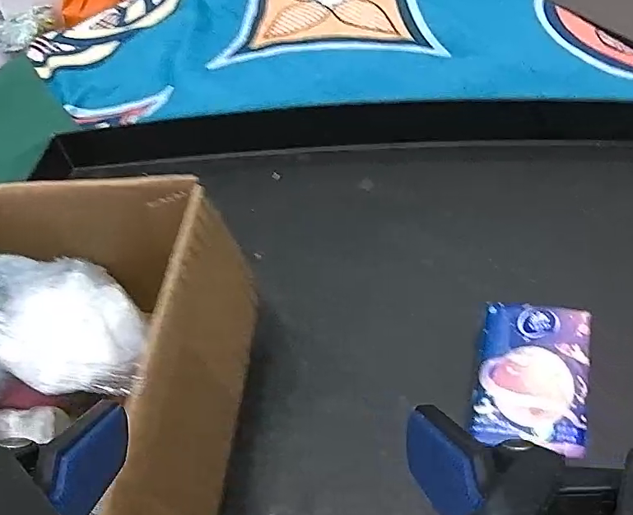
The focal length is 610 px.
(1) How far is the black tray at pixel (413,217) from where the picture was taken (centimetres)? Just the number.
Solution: 34.5
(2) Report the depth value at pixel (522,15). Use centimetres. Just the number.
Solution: 45.8
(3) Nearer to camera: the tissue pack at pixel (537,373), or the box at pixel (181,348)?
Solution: box
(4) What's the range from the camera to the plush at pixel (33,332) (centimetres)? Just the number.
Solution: 20.3
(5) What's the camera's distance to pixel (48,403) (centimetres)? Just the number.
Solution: 25.4
